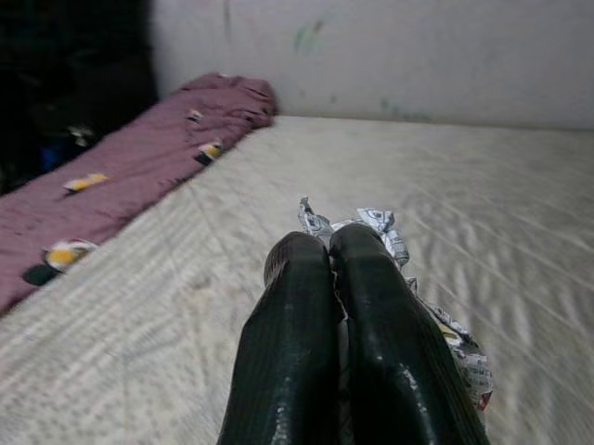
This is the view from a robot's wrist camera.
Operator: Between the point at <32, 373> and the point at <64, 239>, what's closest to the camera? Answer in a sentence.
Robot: That would be the point at <32, 373>.
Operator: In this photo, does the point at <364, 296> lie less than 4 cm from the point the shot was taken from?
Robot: No.
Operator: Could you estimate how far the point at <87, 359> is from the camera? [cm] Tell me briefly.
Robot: 51.3 cm from the camera.
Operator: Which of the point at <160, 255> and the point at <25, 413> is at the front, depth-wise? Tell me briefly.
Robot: Closer: the point at <25, 413>
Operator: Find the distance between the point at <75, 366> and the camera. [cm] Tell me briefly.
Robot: Looks like 50.4 cm.
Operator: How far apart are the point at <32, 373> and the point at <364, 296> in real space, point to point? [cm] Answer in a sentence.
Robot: That's roughly 60.0 cm.
